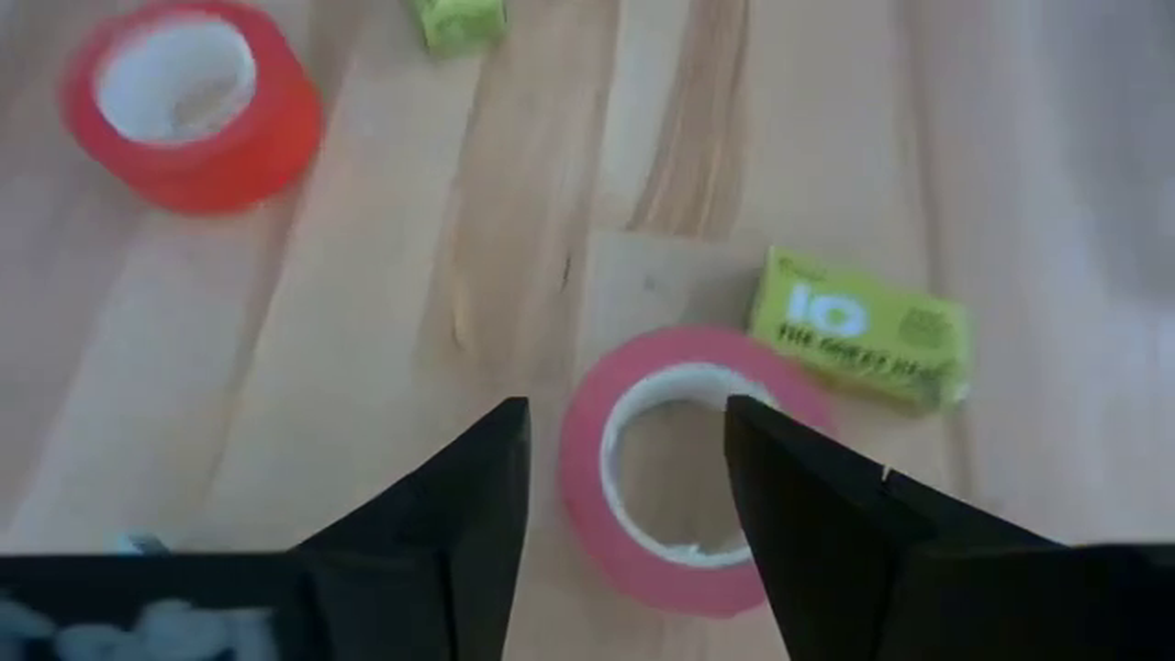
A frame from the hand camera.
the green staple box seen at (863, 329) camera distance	14.8 centimetres
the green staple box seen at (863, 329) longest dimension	5.3 centimetres
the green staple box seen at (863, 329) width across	2.9 centimetres
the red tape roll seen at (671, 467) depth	15.0 centimetres
